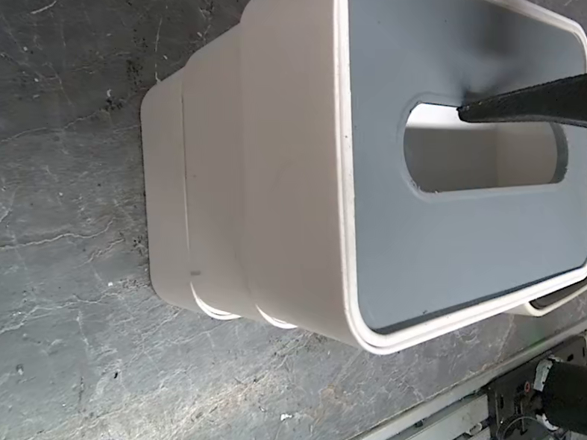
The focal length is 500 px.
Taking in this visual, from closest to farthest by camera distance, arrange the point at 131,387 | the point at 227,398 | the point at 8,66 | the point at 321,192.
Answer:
the point at 321,192, the point at 8,66, the point at 131,387, the point at 227,398

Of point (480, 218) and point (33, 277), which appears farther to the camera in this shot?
point (33, 277)

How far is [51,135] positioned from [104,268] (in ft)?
0.223

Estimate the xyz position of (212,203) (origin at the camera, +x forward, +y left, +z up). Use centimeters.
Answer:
(22.2, 3.3, 0.7)

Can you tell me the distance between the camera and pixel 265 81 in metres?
0.178

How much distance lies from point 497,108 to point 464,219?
0.128 ft

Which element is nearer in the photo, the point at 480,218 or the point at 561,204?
the point at 480,218

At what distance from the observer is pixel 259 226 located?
189 mm

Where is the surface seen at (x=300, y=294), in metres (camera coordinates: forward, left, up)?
(0.168, -0.004, -0.022)

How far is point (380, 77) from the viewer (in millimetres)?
153

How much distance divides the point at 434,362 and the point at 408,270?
29.6cm

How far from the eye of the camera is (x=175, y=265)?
261mm

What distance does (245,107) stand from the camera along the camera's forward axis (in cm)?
19.3

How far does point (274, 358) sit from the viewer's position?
33.8 cm

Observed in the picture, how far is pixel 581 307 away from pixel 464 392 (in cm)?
24.1

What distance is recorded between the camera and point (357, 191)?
0.149 m

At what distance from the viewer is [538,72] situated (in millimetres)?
202

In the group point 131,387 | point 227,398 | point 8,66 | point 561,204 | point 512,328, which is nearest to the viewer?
point 561,204

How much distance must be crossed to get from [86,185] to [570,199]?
243mm

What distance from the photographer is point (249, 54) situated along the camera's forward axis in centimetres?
18.8

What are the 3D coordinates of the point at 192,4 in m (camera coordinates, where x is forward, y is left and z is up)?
(0.310, 0.058, 0.123)

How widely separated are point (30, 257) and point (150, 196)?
0.060 meters

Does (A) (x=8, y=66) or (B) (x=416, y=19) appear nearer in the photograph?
(B) (x=416, y=19)
